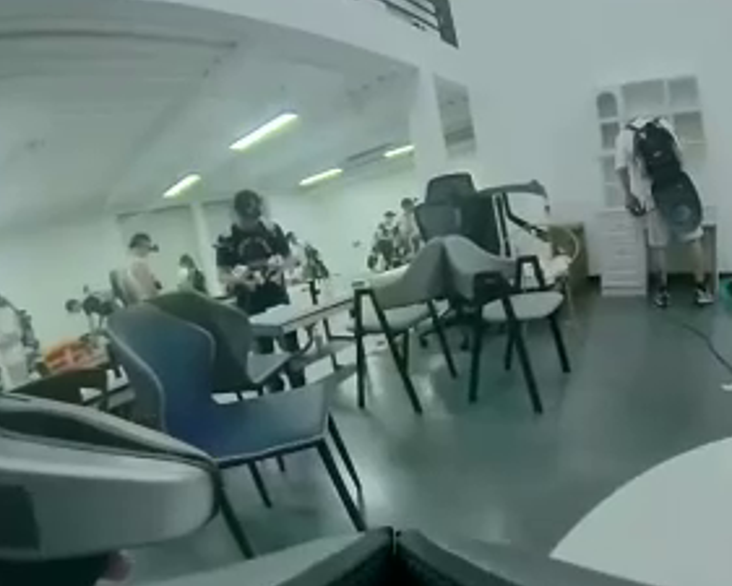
Along the camera's viewing axis, the surface at <545, 69> is 11.9 ft out.
The range from the camera to the surface at <311, 506> is 4.4 ft.
Weighing the surface at <462, 345> against the surface at <702, 378> for camera distance, the nearer is the surface at <702, 378>.
Relative to the camera, the surface at <699, 334> sits at a depth of 6.6 ft.
The depth of the surface at <556, 32> is 11.4 ft.
